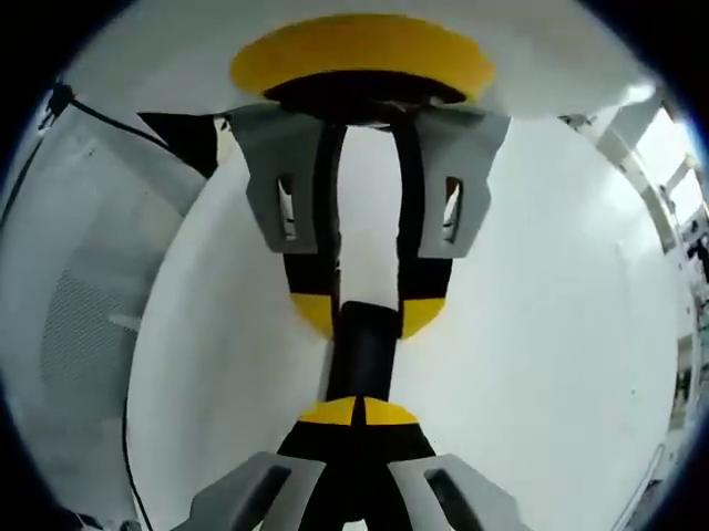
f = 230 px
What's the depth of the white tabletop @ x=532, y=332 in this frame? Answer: 15.1 cm.
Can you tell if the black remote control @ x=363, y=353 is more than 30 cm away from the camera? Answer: No.
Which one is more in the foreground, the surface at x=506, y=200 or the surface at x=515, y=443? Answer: The surface at x=515, y=443.
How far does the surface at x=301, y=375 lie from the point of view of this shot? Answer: 14.3 cm.
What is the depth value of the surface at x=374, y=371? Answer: 12.8 cm.
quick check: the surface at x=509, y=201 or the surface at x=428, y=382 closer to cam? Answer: The surface at x=428, y=382.
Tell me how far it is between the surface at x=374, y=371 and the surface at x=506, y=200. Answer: 21.1 cm.
